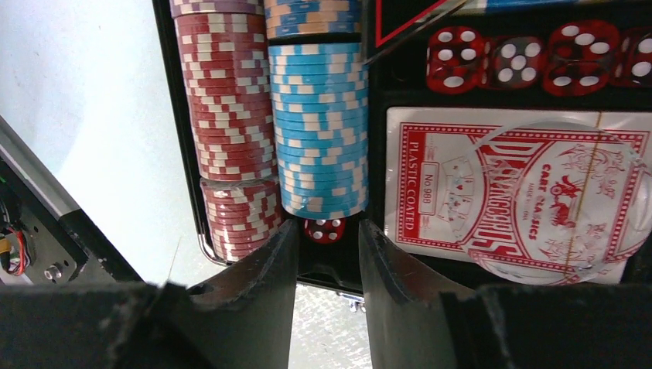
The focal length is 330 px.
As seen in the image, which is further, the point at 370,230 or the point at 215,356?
the point at 370,230

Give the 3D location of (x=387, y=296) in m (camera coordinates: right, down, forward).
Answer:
(0.016, 0.028, 0.083)

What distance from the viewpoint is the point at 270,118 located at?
14.9 cm

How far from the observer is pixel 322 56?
0.381 ft

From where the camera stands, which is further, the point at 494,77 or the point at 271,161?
the point at 271,161

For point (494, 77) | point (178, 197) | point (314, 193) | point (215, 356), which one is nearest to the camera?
point (215, 356)

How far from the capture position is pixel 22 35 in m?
0.235

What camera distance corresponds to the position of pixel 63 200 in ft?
0.955

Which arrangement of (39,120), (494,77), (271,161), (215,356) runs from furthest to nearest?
1. (39,120)
2. (271,161)
3. (494,77)
4. (215,356)

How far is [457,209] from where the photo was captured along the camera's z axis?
0.133 meters

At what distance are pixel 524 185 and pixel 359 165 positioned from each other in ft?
0.202

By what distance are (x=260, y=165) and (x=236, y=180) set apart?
1.2cm

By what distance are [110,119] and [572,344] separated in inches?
10.70

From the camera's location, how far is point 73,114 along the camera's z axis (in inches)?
9.58

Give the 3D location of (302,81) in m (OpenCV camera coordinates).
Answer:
(-0.009, -0.037, 0.120)

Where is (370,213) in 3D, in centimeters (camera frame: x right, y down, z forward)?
(2.0, 1.4, 15.3)

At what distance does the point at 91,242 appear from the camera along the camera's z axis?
0.962ft

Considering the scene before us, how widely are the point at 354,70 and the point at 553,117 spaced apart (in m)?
0.070

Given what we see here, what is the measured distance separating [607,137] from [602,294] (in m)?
0.102

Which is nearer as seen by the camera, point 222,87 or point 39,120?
point 222,87

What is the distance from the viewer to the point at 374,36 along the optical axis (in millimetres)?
117

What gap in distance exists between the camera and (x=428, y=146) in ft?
0.433

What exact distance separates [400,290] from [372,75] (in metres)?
0.088
